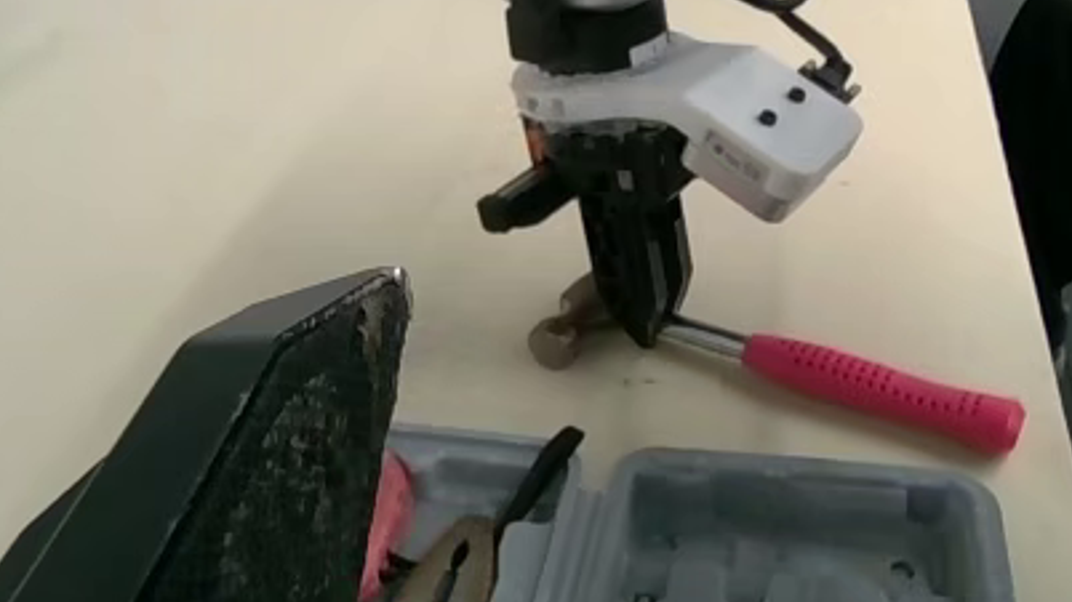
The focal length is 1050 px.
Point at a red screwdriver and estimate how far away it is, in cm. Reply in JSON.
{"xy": [982, 419], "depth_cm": 34.4}
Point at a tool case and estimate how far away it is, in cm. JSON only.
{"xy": [764, 558], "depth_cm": 30.4}
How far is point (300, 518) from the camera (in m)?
0.074
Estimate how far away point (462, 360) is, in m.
0.390
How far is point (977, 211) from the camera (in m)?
0.469
